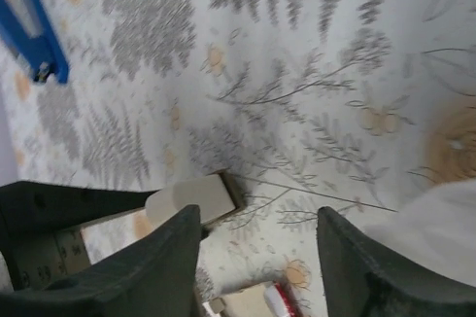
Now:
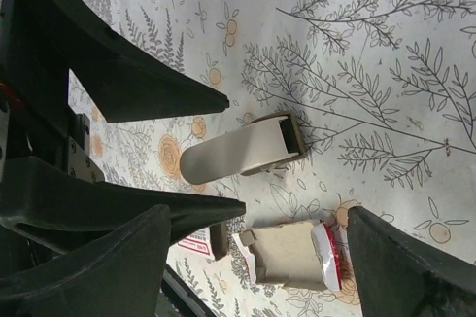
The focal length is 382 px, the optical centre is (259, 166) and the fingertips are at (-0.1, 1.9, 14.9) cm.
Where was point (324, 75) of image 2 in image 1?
[253, 149]
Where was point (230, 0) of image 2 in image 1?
[170, 90]
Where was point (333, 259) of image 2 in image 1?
out of view
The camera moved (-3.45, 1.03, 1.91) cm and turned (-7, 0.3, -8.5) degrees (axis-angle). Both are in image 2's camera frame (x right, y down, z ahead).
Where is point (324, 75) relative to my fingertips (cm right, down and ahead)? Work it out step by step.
Match in image 1: (253, 149)
Lens distortion: small
Corrected for the turn = (253, 149) rotated by (7, -0.3, 8.5) degrees = (257, 101)
Disparity in x = 257 - 324 = -67 px
Pixels from centre = 257 - 259 = -2 px
Depth = (focal length * move right - pixels from centre * move ahead) / disparity = (382 * (-3.45) - (-2) * 1.91) / (-67) = (-1317.9 - (-3.82)) / (-67) = -1314.08 / (-67) = 19.6 cm
Right of the camera = (x - centre x) * depth / focal length = (324 - 259) * 19.6 / 382 = 3.3 cm
Down from the camera = (y - centre y) * depth / focal length = (75 - 166) * 19.6 / 382 = -4.7 cm
From the fingertips = (right, down, depth) - fingertips = (3.3, -4.7, 19.6) - (-0.1, 1.9, 14.9) = (3.4, -6.6, 4.7) cm
Between the fingers? no
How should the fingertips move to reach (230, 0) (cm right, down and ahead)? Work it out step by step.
Match in image 1: (170, 90)
Lens distortion: small
Corrected for the turn = (170, 90) rotated by (7, -0.3, 8.5) degrees = (181, 27)
Disparity in x = 181 - 230 = -49 px
Pixels from centre = 181 - 259 = -78 px
Depth = (focal length * move right - pixels from centre * move ahead) / disparity = (382 * (-3.45) - (-78) * 1.91) / (-49) = (-1317.9 - (-148.98)) / (-49) = -1168.92 / (-49) = 23.9 cm
Right of the camera = (x - centre x) * depth / focal length = (230 - 259) * 23.9 / 382 = -1.8 cm
Down from the camera = (y - centre y) * depth / focal length = (0 - 166) * 23.9 / 382 = -10.4 cm
From the fingertips = (right, down, depth) - fingertips = (-1.8, -10.4, 23.9) - (-0.1, 1.9, 14.9) = (-1.7, -12.3, 9.0) cm
Between the fingers? no
